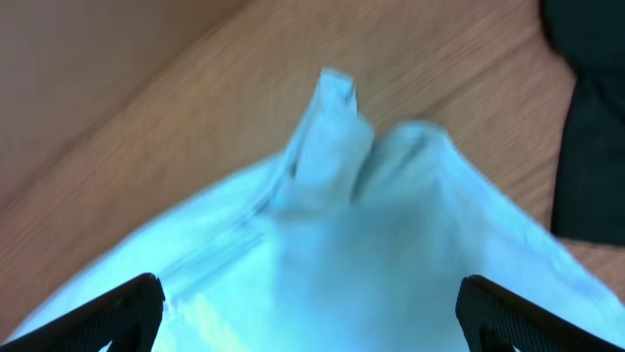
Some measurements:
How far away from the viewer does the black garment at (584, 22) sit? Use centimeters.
The distance from the camera to the black garment at (584, 22) is 23.0 centimeters.
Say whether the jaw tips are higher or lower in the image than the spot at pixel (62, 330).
In the image, the jaw tips appear higher than the spot at pixel (62, 330).
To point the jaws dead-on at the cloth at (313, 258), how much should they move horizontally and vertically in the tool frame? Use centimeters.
Aligning the claw with the cloth at (313, 258) in the gripper's frame takes 0.3 centimeters to the right and 10.4 centimeters down.
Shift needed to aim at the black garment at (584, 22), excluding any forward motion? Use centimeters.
Aiming the tool tip at the black garment at (584, 22) without moving forward requires 20.0 centimeters to the right and 7.7 centimeters up.
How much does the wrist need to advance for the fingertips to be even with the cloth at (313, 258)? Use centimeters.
Measured along the approach axis, the fingertips are short of the cloth at (313, 258) by 14.2 centimeters.
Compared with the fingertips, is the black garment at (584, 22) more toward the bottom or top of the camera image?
The black garment at (584, 22) is nearer the top of the camera image than the fingertips.
